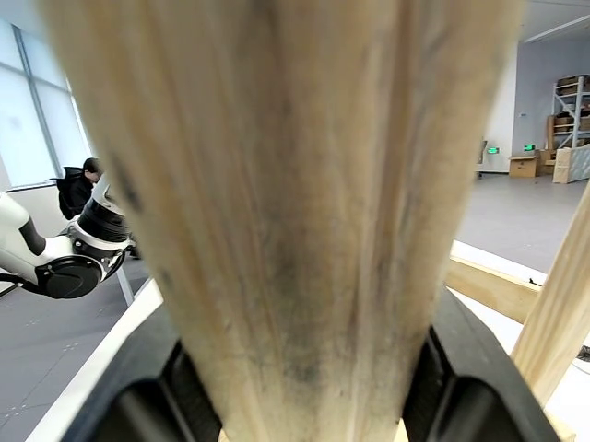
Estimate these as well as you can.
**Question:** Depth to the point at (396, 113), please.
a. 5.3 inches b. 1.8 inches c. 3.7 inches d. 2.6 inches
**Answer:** b. 1.8 inches

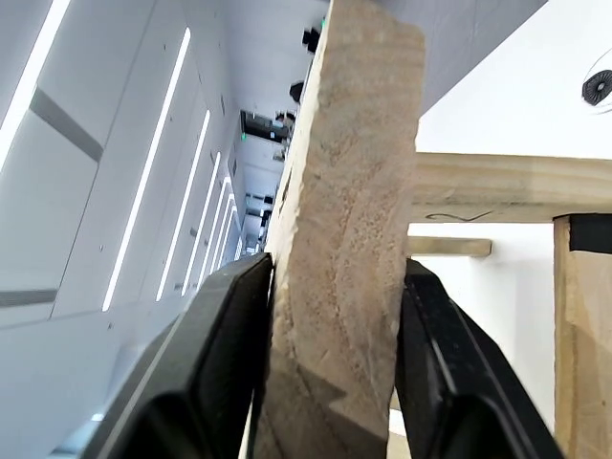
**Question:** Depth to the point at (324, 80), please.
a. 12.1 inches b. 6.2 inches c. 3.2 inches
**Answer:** c. 3.2 inches

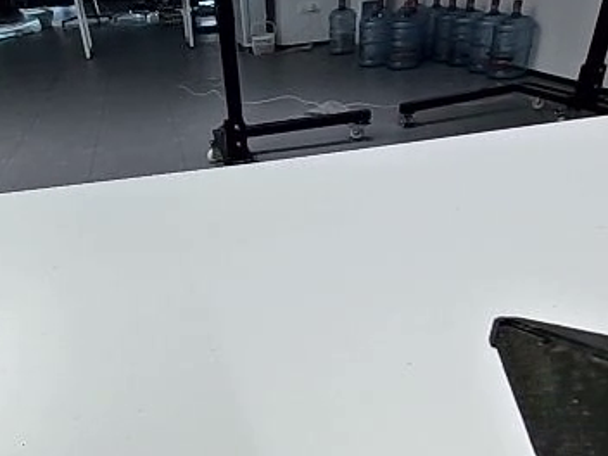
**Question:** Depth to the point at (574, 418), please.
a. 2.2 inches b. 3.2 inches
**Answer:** b. 3.2 inches

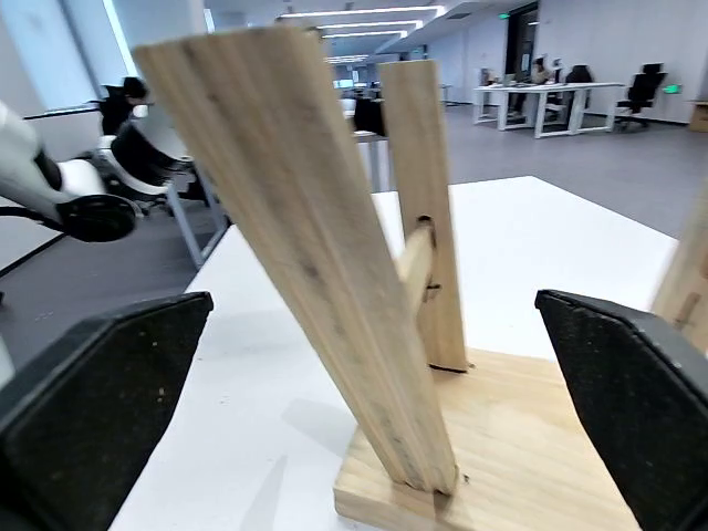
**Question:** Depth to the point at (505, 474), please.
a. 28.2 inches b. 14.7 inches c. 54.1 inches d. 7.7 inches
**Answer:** d. 7.7 inches

